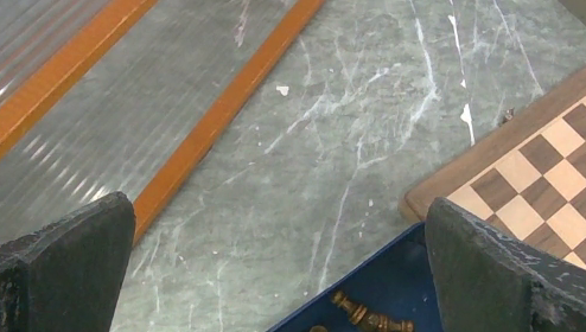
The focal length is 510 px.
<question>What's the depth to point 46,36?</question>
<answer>32.0 centimetres</answer>
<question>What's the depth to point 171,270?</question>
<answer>40.6 centimetres</answer>
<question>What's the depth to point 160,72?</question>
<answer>48.3 centimetres</answer>
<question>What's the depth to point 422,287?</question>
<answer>41.2 centimetres</answer>
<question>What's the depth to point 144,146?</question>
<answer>44.9 centimetres</answer>
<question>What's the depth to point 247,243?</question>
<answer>42.0 centimetres</answer>
